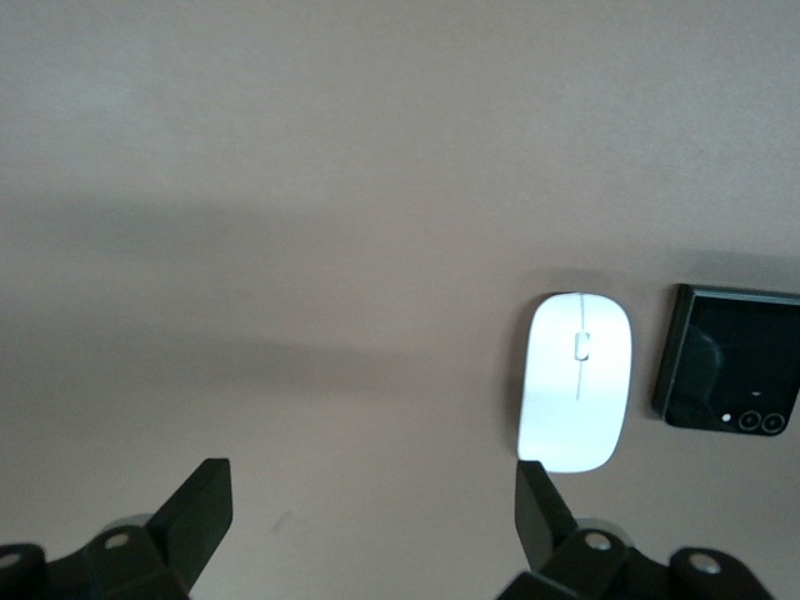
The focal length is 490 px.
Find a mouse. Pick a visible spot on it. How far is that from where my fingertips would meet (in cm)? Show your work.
Where the fingertips would meet: at (373, 488), depth ≈ 16.4 cm
Mouse: at (576, 384), depth ≈ 25.9 cm
Ahead = object depth - fingertip depth = 25.9 - 16.4 = 9.5 cm
Right of the fingertips ≈ 10.3 cm
Down from the fingertips ≈ -2.0 cm
Total distance = √(ahead² + right² + down²) = √(9.5² + 10.3² + (-2.0)²) = 14.2 cm
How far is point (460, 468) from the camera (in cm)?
30.7
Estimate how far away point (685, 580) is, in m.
0.093
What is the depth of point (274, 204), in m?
0.272
